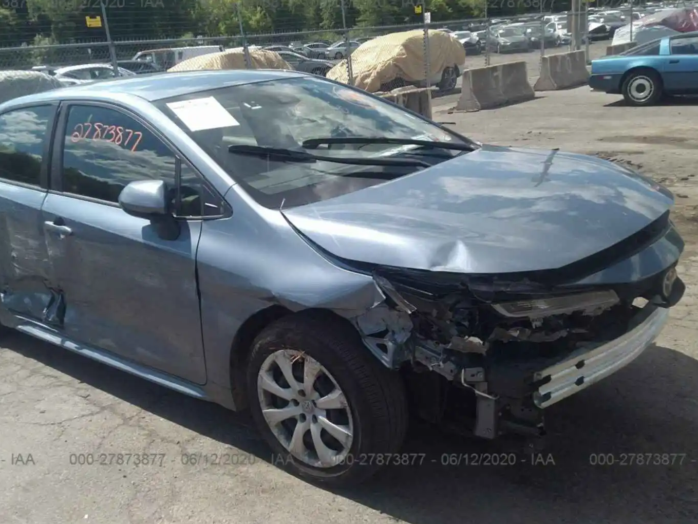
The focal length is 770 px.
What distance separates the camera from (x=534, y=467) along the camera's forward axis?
349 cm

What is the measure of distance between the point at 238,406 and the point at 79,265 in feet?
4.10

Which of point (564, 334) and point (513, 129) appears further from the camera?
point (513, 129)

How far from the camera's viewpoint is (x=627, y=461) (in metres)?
3.47

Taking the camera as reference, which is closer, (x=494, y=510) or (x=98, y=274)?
(x=494, y=510)

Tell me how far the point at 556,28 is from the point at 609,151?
2615 centimetres

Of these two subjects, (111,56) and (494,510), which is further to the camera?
(111,56)

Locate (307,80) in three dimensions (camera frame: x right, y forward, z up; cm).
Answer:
(-26, 473, 111)

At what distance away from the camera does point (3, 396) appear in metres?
4.57

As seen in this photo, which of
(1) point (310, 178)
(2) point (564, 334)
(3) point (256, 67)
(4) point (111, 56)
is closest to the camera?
(2) point (564, 334)

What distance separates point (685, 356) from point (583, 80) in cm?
1932

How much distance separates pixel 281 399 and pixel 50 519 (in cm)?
115

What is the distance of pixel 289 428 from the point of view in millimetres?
3444

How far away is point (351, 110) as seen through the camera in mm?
4519

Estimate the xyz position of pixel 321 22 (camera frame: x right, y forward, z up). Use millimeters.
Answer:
(-2011, 56660, 17494)

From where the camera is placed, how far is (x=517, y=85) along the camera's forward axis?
19.3 m

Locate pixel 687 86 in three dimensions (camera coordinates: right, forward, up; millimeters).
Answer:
(6344, 14814, 3300)

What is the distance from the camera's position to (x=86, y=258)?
4059 millimetres

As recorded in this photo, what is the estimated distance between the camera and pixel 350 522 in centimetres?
319

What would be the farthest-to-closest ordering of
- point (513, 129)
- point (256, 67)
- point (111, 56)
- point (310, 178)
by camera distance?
point (256, 67) → point (513, 129) → point (111, 56) → point (310, 178)

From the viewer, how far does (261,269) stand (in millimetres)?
3285

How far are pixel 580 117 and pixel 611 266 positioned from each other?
12.6 metres

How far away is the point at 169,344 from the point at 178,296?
291 mm
